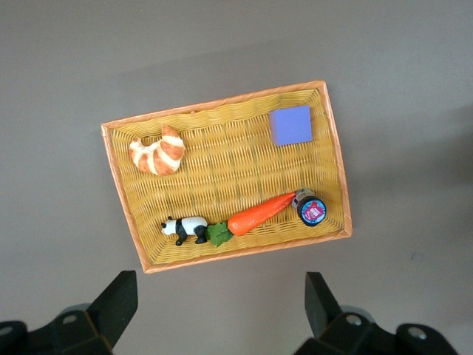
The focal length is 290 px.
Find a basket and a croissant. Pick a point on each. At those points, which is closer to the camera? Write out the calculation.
Basket: pixel (233, 169), depth ~ 56.3 cm
Croissant: pixel (160, 158), depth ~ 51.0 cm
Compare the depths: 51.0 < 56.3
Closer: croissant
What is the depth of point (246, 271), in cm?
60.0
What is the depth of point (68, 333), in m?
0.10
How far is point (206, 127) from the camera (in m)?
0.55
